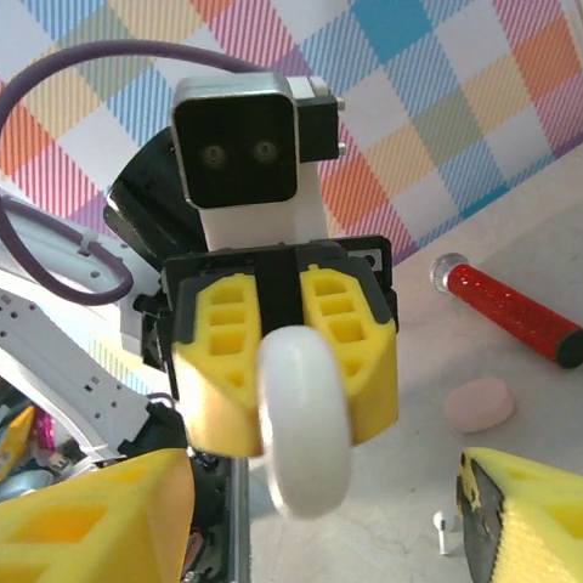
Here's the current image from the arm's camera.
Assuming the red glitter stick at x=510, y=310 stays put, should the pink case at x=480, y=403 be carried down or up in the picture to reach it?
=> up
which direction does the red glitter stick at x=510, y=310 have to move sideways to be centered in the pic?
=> left
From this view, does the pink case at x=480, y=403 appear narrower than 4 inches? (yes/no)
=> yes
